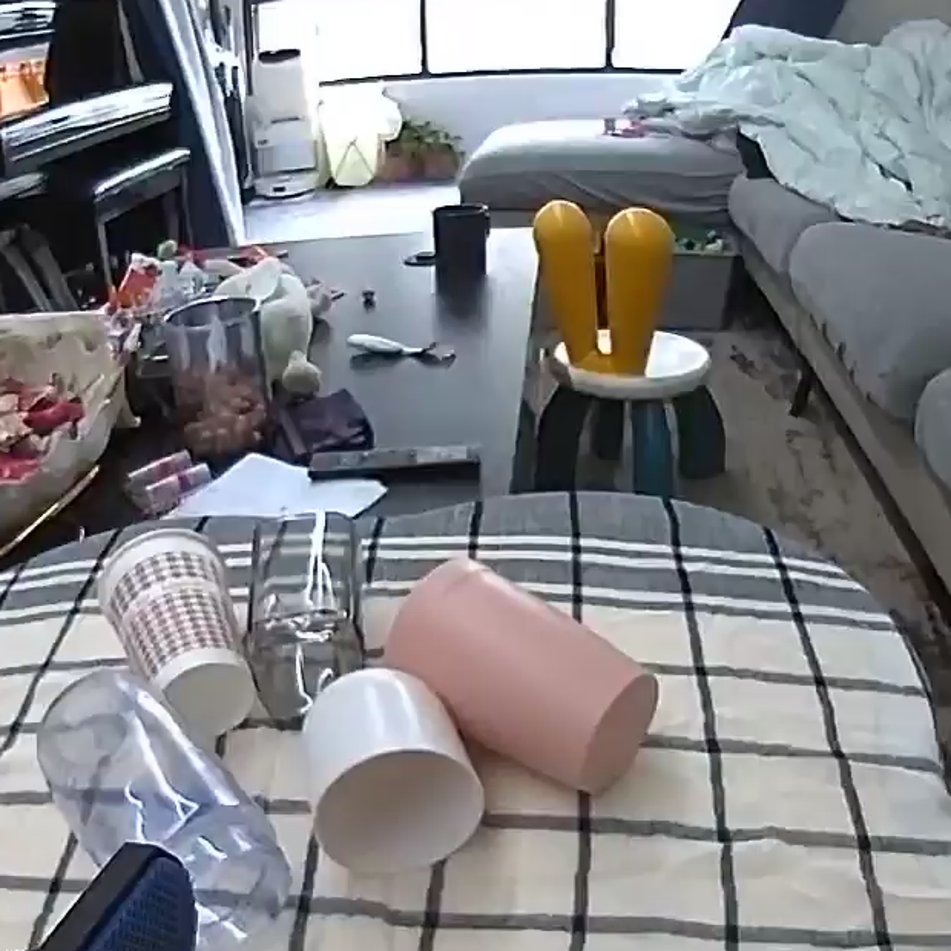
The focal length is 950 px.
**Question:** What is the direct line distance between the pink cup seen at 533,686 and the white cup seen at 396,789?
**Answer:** 2.9 inches

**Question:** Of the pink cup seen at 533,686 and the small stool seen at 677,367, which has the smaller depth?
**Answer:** the pink cup

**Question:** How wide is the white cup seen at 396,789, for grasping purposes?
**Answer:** 2.4 inches

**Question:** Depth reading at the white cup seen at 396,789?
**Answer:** 13.7 inches

